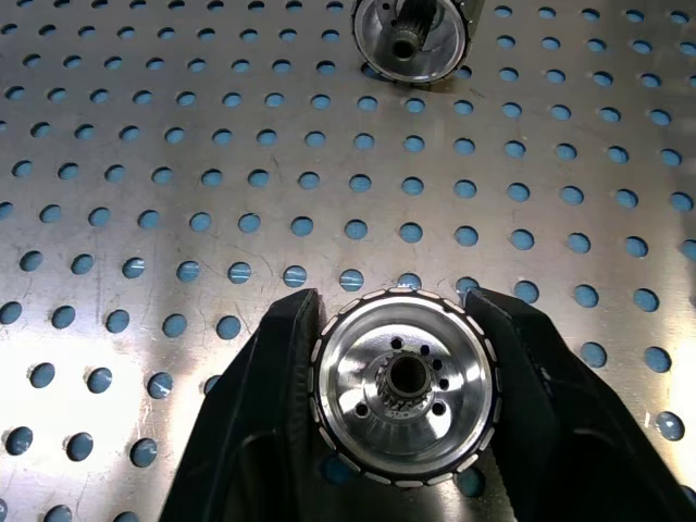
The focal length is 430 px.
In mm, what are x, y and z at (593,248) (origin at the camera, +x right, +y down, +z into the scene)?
(73, -4, 123)

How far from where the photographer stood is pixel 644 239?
123 millimetres

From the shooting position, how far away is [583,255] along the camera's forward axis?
0.400 ft

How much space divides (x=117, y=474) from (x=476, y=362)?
8.7 cm

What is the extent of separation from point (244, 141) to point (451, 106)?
72 mm

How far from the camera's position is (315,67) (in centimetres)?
15.5

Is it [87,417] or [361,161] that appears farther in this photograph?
[361,161]

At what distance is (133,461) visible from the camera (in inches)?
4.09

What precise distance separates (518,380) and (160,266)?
9.8cm

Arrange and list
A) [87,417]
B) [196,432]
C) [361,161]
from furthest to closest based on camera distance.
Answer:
[361,161] → [87,417] → [196,432]

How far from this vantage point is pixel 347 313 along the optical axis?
9.5cm

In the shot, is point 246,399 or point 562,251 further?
point 562,251

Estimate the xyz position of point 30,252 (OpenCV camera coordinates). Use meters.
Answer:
(-0.093, -0.003, 0.127)

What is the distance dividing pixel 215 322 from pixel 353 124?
0.078 meters

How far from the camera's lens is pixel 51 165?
0.459 feet

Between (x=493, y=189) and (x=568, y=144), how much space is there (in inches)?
1.29

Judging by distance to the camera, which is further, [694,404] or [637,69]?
[637,69]

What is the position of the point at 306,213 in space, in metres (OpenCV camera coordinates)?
(-0.011, -0.015, 0.130)

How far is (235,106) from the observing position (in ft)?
0.487

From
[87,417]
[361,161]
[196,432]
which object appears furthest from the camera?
[361,161]

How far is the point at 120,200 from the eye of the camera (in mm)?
133

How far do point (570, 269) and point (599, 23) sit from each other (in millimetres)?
109

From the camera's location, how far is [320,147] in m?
0.140
